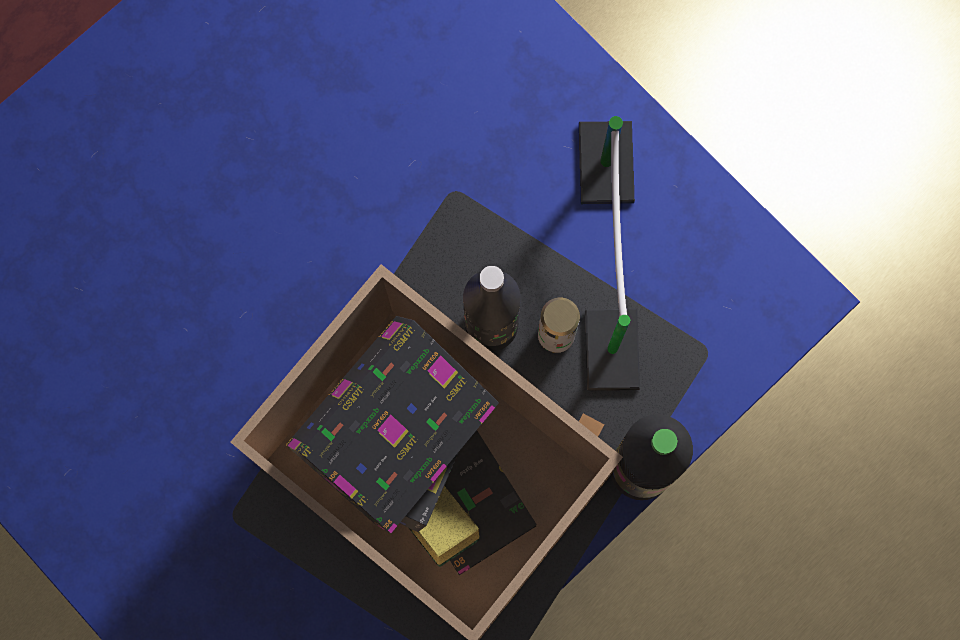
**In this picture, how far from the camera is the bottle at 652,457, in m?**
The camera is separated from the bottle at 652,457 by 1.96m.

**If you stretched a string from the bottle at 652,457 straight to the box at 393,423, how long would it be, in m?**
The box at 393,423 lies at a distance from the bottle at 652,457 of about 0.32m.

**Please determine how far apart the can at 558,324 and the spot at 563,435 are. I need it in m.**
The actual distance between the can at 558,324 and the spot at 563,435 is close to 0.15m.

